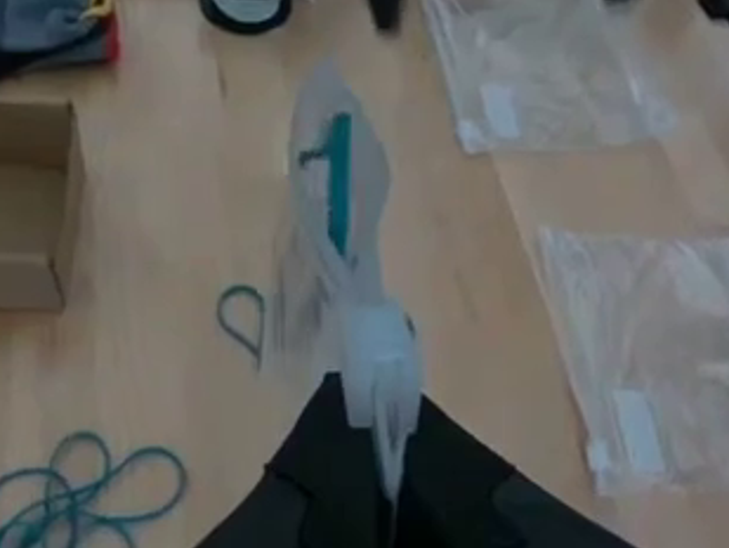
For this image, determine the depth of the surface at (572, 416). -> Approx. 426 mm.
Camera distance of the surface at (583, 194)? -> Approx. 513 mm.
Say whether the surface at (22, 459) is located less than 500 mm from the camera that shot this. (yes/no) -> Yes.
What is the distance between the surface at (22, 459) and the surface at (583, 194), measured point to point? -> Approx. 373 mm.
